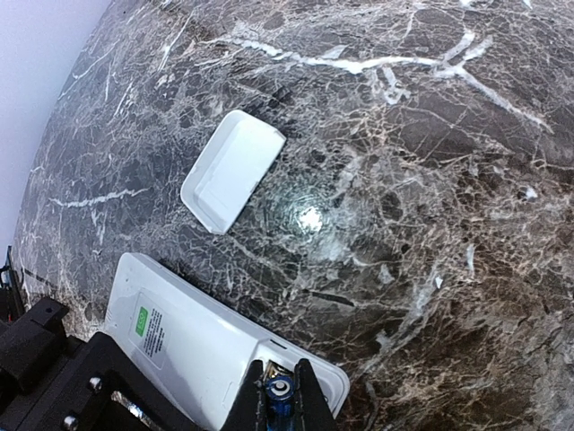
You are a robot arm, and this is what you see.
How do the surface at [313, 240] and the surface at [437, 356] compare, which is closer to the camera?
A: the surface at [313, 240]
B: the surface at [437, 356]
B

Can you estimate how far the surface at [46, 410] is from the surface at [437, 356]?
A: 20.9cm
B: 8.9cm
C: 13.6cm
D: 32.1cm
C

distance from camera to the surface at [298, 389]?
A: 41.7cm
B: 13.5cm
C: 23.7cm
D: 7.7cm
D

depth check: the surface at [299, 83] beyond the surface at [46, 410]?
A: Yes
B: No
A

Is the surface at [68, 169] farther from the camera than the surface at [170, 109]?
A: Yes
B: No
A

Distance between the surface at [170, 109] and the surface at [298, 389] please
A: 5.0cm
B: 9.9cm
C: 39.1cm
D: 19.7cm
D

